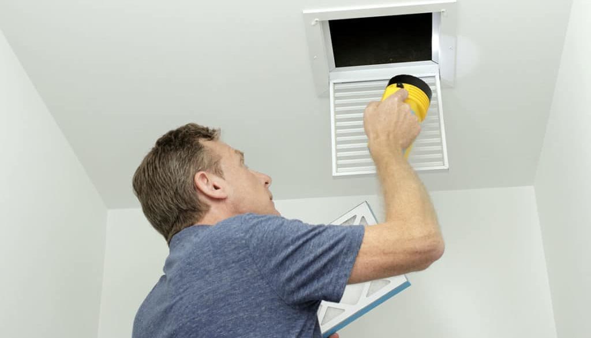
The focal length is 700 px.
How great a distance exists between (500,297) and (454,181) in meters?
0.41

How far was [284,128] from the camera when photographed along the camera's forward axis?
2197 millimetres

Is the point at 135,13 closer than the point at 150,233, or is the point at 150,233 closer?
the point at 135,13

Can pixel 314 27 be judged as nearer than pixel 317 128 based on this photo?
Yes

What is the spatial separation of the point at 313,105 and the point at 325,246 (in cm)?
97

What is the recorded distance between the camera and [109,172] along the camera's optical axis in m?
2.37

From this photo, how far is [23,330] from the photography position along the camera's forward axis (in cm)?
193

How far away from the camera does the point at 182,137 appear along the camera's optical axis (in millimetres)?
1483

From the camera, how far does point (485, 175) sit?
2.35m

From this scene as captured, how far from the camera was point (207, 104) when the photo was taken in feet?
6.93

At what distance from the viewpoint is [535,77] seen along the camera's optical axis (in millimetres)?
1990

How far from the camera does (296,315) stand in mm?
1223

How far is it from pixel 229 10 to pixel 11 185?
30.6 inches

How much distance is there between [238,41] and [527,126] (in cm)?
93

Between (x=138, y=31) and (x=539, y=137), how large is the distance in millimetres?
1261

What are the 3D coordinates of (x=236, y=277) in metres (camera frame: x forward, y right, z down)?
(1.20, -0.10, 0.19)

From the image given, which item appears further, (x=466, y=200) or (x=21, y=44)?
(x=466, y=200)

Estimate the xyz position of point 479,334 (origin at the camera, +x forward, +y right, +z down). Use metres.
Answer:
(2.20, 0.58, 0.52)

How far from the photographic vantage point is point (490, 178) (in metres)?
2.37

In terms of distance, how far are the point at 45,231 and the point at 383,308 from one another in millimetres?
1088

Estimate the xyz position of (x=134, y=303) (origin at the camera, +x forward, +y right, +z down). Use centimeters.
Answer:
(239, -55, 46)
